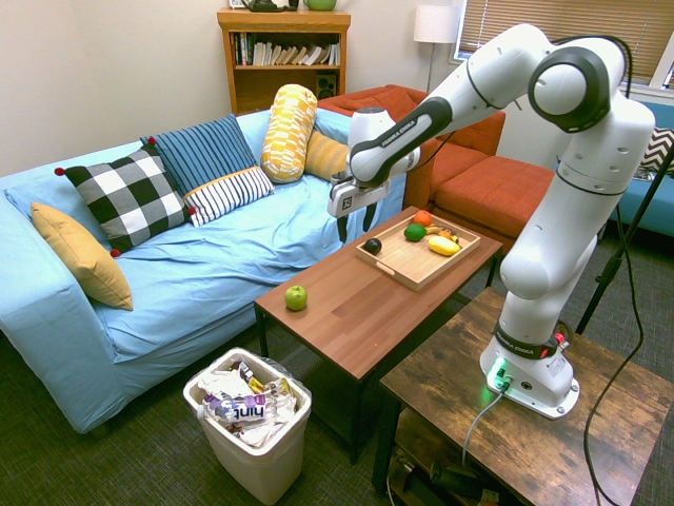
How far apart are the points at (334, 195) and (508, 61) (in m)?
0.474
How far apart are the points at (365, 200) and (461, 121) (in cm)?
37.2
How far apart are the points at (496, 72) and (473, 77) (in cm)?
5.1
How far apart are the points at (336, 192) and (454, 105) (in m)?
0.359
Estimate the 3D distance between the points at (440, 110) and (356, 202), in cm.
36.7
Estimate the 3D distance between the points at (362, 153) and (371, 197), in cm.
24.2
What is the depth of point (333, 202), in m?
1.032
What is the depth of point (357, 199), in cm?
106.8
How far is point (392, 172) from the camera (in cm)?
89.9
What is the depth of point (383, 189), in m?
1.125
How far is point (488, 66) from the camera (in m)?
0.702
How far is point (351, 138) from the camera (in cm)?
98.4
